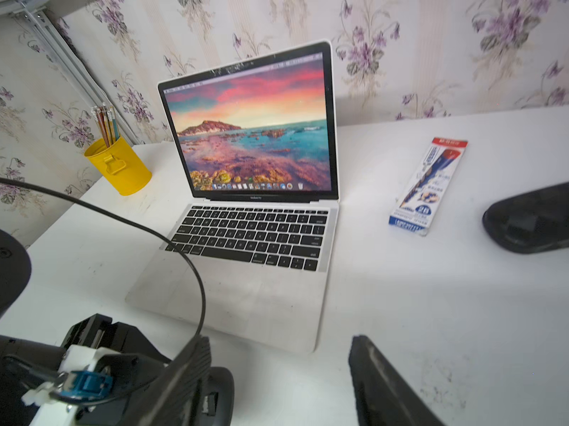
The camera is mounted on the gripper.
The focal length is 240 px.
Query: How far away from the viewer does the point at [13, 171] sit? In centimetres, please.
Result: 56.4 centimetres.
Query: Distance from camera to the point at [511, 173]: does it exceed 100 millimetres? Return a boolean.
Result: True
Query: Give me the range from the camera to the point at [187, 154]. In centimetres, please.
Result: Around 44.4 centimetres.
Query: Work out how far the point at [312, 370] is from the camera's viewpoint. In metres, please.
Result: It's about 0.251 metres away.
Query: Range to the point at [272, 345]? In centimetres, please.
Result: Depth: 27.1 centimetres.
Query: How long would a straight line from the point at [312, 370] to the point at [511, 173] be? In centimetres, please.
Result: Best guess: 36.2 centimetres.
